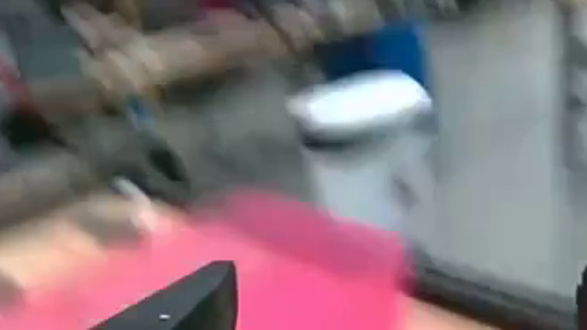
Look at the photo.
estimated depth of pixel (419, 296): 0.45 m
pixel (233, 204) depth estimate: 0.51 m
farther one between pixel (44, 39) and pixel (92, 222): Pixel (44, 39)
pixel (103, 283) observed depth: 0.44 m
pixel (488, 147) distance from lens: 3.00 m
